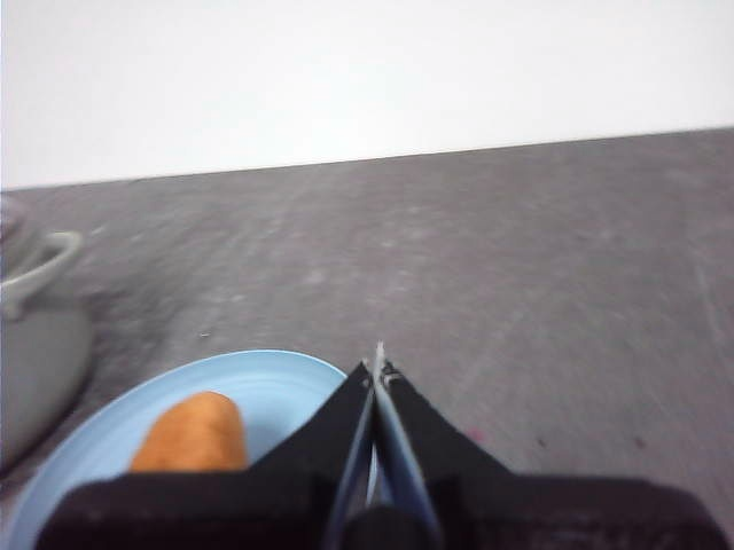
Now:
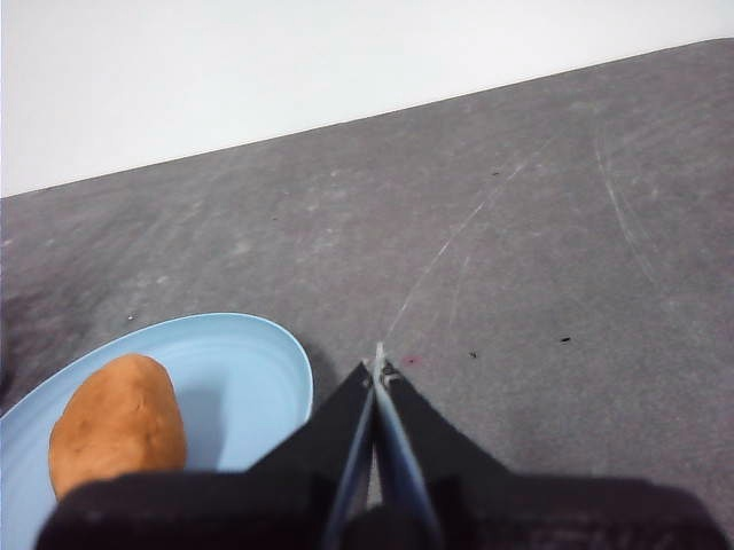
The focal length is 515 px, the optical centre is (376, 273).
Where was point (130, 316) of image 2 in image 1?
[204, 333]
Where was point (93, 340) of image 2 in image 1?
[168, 351]
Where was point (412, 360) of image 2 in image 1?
[476, 435]
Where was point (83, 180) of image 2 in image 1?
[172, 177]
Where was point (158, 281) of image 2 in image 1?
[234, 299]
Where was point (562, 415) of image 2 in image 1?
hidden
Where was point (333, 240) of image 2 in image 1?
[405, 284]
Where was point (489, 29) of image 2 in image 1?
[589, 80]
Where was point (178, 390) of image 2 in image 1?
[243, 421]
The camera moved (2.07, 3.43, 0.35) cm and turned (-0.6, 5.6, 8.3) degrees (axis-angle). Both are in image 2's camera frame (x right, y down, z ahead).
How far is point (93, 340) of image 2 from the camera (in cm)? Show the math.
In image 1: (168, 351)
Lens distortion: small
Without the rotation = (168, 351) rotated by (0.6, -5.6, -8.3) degrees = (121, 383)
Parallax in y = 383 - 340 = 43 px
Pixels from centre = 383 - 273 = 110 px
Depth = (focal length * move down - pixels from centre * move ahead) / parallax = (515 * 3.43 - 110 * 0.35) / 43 = (1766.45 - 38.5) / 43 = 1727.95 / 43 = 40.2 cm
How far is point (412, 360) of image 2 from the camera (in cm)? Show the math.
In image 1: (476, 435)
Lens distortion: small
Without the rotation = (476, 435) rotated by (0.6, -5.6, -8.3) degrees = (446, 414)
Parallax in y = 414 - 360 = 54 px
Pixels from centre = 414 - 273 = 141 px
Depth = (focal length * move down - pixels from centre * move ahead) / parallax = (515 * 3.43 - 141 * 0.35) / 54 = (1766.45 - 49.35) / 54 = 1717.1 / 54 = 31.8 cm
